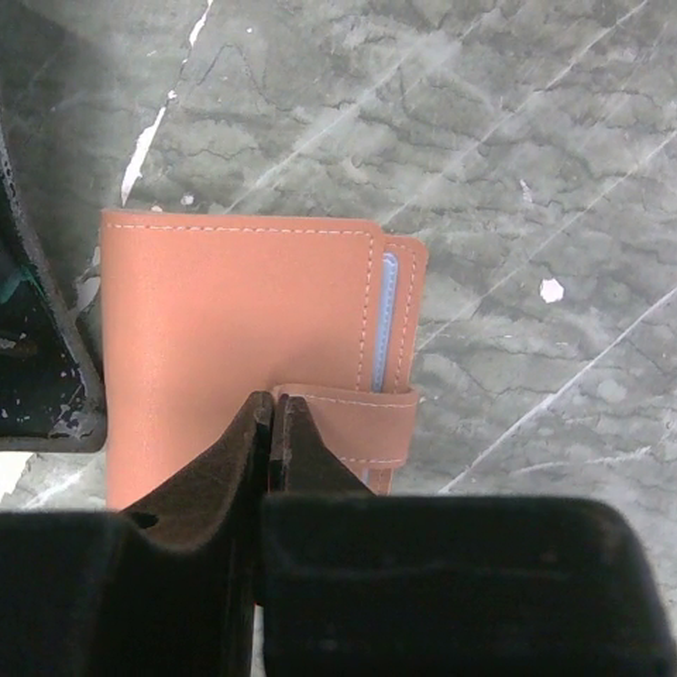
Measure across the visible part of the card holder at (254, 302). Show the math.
True span: about 8.3 cm
Opposite edges: (104, 359), (412, 352)
Apparent span = sqrt((412 - 104)^2 + (359 - 352)^2) = 308 px
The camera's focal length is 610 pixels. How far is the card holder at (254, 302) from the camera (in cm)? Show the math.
Depth = focal length * true span / apparent span = 610 * 8.3 / 308 = 16.4 cm
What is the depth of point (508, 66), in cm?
15.6
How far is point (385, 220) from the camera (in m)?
0.164
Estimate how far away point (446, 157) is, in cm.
16.1
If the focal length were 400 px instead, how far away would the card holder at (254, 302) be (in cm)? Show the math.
Depth = focal length * true span / apparent span = 400 * 8.3 / 308 = 10.8 cm
